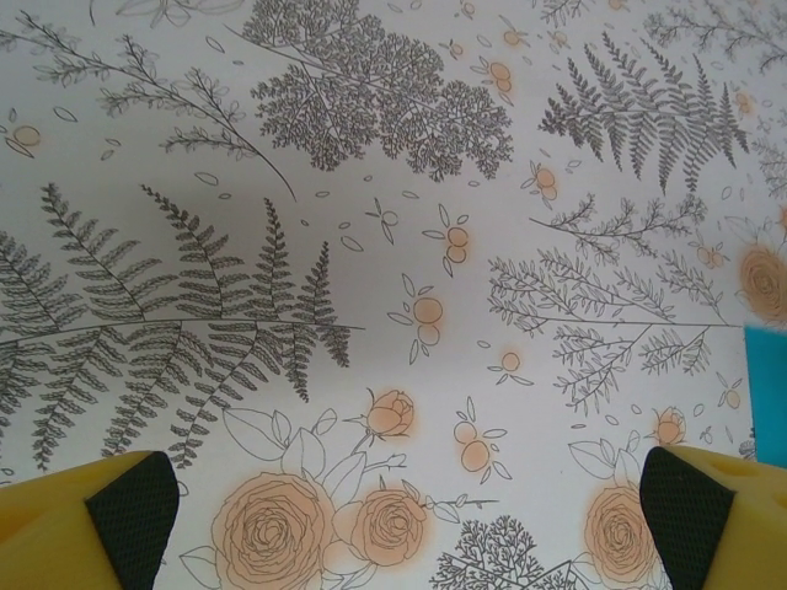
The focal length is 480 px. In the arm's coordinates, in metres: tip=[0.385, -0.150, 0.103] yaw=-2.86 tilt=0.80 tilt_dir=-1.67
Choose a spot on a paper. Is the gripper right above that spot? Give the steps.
Paper: pixel (397, 263)
Where the gripper would land: (320, 455)
Offset right in the image ≈ 0.029 m
Offset up in the image ≈ 0.075 m
Image right, in the arm's axes = (cos(yaw), sin(yaw)) = (cos(-2.86), sin(-2.86)) = (-0.961, -0.278)
Image up, in the arm's axes = (-sin(yaw), cos(yaw)) = (0.278, -0.961)
Move = offset right × image right + offset up × image up = 0.029 × (-0.961, -0.278) + 0.075 × (0.278, -0.961) = (-0.007, -0.080) m
Goal = tip + move = (0.385, -0.150) + (-0.007, -0.080) = (0.378, -0.230) m
Length of the move = √((-0.007)² + (-0.080)²) = 0.080 m
Lined up (within 0.02 m)? 0.080 ≥ 0.02, so no
